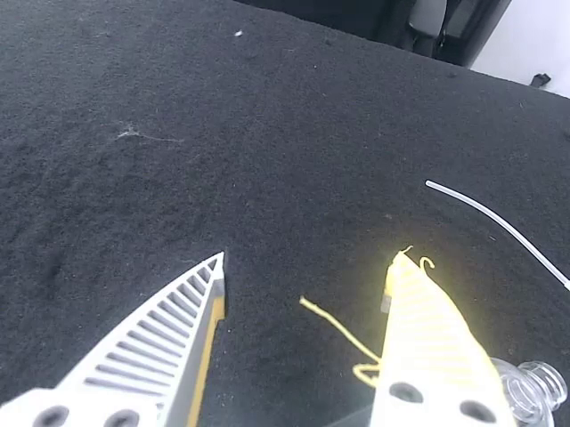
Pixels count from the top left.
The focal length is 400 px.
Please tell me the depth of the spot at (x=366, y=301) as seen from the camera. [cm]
21.3 cm
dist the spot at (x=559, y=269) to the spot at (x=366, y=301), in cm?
12.5 cm
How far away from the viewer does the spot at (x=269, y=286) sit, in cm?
21.1 cm
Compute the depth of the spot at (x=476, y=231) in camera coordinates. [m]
0.252 m
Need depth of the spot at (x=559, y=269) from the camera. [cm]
24.1 cm
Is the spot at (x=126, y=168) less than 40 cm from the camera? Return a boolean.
true
